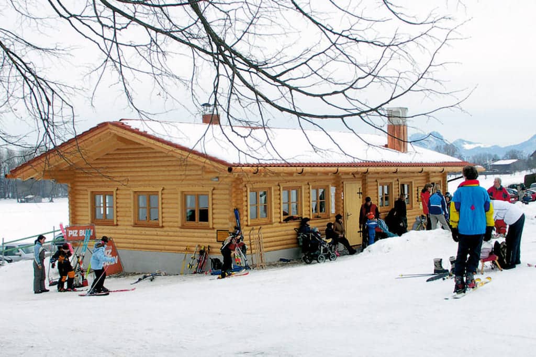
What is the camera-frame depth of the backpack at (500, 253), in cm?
791.0
